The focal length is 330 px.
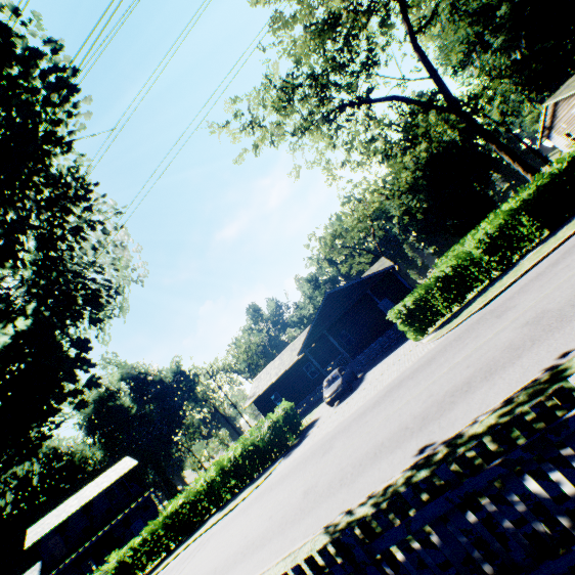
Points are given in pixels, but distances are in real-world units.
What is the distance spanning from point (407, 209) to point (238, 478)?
52.0m

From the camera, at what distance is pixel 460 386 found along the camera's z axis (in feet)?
27.2

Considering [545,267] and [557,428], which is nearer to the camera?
[557,428]

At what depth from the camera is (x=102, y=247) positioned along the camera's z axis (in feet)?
34.8

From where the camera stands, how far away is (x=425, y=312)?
1760 cm

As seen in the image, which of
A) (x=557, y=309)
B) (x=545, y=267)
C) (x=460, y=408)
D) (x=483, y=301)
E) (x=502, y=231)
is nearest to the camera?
(x=460, y=408)

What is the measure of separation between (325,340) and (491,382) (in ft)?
86.1

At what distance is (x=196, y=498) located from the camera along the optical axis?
21.3 m

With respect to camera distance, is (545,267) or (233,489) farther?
(233,489)

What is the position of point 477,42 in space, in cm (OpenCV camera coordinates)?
(2879, -3718, 5290)

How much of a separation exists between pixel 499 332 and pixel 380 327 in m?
22.4

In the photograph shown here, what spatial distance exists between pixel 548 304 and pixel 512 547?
304 inches

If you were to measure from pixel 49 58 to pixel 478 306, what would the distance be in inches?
686

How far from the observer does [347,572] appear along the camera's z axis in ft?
10.4

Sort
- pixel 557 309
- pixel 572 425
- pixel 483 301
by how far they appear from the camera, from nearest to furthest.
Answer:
pixel 572 425 < pixel 557 309 < pixel 483 301

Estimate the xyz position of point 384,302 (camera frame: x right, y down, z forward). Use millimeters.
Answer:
(9173, 1490, 31662)

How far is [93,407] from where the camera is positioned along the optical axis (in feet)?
227

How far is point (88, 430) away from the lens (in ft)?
207

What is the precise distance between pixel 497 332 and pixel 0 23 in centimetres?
1543

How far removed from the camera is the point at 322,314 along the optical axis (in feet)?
93.0

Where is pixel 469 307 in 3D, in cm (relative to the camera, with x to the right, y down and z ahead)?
(836, 96, 1550)

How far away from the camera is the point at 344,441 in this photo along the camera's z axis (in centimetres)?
1201
